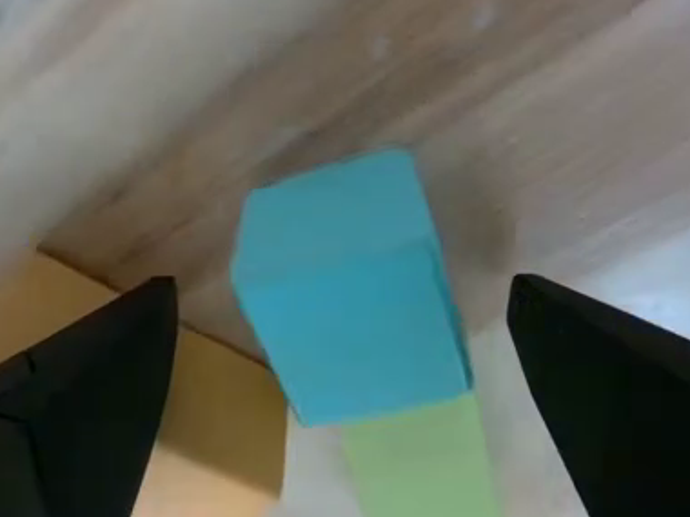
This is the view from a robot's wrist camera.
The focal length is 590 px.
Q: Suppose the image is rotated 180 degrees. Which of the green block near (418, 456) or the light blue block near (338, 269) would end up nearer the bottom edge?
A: the light blue block
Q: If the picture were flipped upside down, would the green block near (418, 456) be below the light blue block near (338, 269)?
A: no
